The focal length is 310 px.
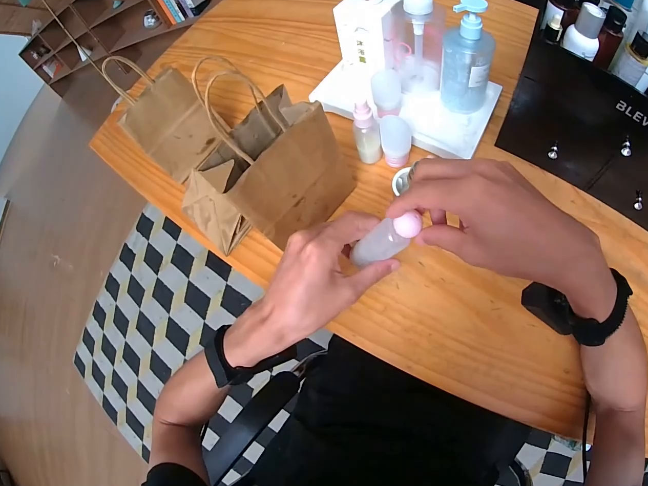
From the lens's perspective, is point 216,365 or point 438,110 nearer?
point 216,365

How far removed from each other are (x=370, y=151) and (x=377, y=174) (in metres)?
0.033

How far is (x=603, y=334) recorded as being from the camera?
0.542 feet

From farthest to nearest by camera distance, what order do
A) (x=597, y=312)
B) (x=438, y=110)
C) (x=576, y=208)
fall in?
1. (x=438, y=110)
2. (x=576, y=208)
3. (x=597, y=312)

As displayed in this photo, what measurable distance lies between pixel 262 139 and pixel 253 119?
1.01 inches

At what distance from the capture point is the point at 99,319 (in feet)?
4.384

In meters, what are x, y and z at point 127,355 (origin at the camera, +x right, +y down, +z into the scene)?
(-0.968, 0.567, 1.246)

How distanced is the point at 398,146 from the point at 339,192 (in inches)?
3.67

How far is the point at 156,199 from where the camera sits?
1.595 feet

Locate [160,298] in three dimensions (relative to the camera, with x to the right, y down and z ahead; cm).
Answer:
(-75.1, 26.2, 128.5)

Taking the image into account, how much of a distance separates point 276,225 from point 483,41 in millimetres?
329

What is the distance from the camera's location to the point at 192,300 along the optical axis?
1244 mm

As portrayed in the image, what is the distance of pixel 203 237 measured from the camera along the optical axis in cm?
42.2

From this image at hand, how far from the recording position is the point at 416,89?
0.406m

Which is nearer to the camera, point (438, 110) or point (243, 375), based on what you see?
point (243, 375)

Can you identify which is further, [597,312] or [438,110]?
[438,110]

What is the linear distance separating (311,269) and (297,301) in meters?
0.030

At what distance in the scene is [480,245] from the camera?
190 millimetres

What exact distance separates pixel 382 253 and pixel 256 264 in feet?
0.580

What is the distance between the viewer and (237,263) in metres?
0.396

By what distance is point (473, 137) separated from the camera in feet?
1.179

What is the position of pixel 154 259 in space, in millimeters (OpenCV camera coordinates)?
(-820, 91, 1360)

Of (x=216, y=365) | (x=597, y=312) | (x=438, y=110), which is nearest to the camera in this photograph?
(x=597, y=312)
